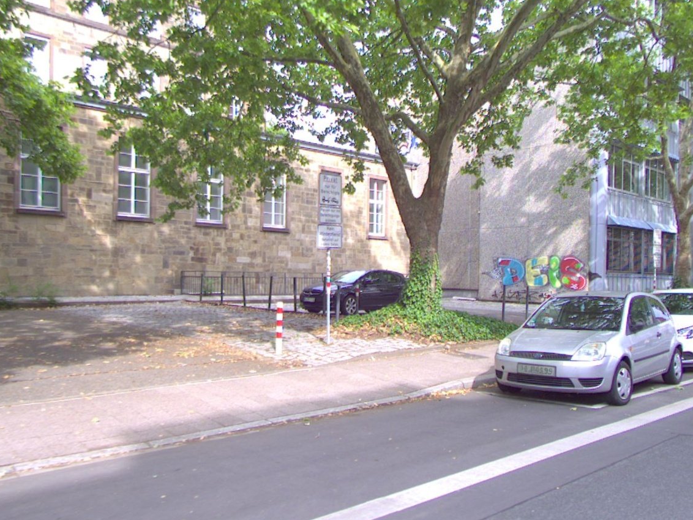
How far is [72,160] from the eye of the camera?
18428 millimetres

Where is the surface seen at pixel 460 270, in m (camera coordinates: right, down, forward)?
(6.14, 0.55, 33.73)

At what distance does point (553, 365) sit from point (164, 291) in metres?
19.5

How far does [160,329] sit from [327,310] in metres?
7.25

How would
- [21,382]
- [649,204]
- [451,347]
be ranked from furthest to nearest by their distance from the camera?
[649,204] → [451,347] → [21,382]

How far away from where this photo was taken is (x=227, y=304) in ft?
67.1

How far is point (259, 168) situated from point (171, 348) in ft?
32.7

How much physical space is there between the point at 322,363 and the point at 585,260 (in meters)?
21.9

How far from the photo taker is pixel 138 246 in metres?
23.9

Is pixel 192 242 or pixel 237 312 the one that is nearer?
pixel 237 312

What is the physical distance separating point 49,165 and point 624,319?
17.2 meters

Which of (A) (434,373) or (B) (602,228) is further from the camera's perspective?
(B) (602,228)

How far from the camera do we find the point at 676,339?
384 inches

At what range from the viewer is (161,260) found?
24.6m

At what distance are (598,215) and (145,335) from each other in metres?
22.8

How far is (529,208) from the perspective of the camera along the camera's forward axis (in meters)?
30.8

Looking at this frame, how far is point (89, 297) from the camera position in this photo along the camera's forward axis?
20853 mm

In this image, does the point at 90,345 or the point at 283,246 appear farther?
the point at 283,246

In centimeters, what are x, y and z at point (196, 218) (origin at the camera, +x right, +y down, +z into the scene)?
(-644, -169, 2567)

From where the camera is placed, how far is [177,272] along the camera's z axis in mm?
25049

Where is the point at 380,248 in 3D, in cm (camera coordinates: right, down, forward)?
(184, -61, 3380)

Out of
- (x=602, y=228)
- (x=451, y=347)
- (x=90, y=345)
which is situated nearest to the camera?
(x=90, y=345)

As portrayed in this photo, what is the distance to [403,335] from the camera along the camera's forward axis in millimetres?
12492
